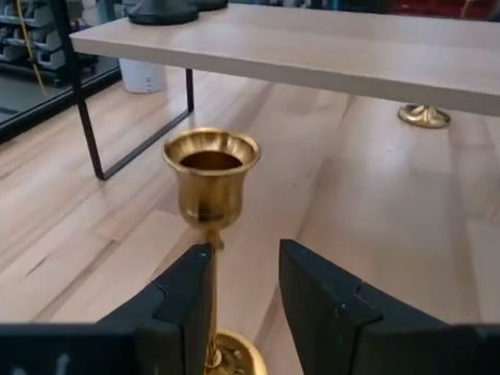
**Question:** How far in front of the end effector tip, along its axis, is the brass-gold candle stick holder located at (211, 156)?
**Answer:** 0.9 in.

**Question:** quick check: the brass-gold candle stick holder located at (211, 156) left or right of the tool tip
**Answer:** Left.

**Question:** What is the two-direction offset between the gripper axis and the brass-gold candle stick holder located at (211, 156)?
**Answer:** 0.5 in left / 1.1 in up.

